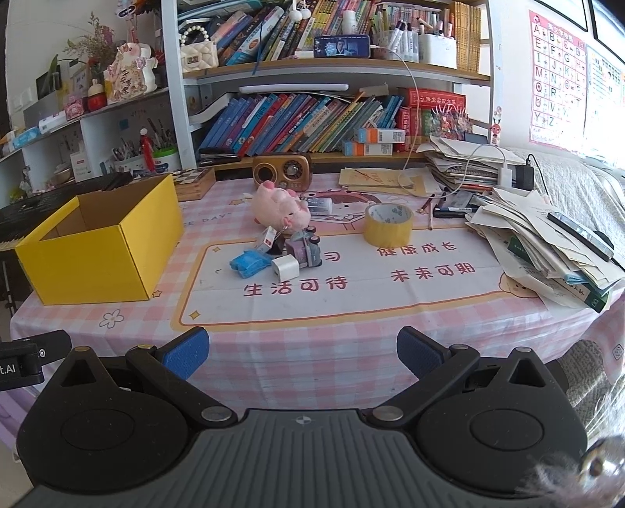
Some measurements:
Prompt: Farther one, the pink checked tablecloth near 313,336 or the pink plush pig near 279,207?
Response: pink plush pig

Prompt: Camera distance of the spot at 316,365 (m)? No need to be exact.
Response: 0.32

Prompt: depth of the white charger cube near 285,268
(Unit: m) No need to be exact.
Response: 0.38

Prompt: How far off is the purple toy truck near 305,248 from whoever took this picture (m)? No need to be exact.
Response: 0.40

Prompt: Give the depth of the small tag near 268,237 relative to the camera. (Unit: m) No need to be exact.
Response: 0.44

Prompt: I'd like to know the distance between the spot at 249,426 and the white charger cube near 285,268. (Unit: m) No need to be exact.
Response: 0.33

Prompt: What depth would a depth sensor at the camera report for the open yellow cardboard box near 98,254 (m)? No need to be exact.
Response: 0.32

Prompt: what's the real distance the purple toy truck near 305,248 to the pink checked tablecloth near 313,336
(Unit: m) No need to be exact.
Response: 0.13

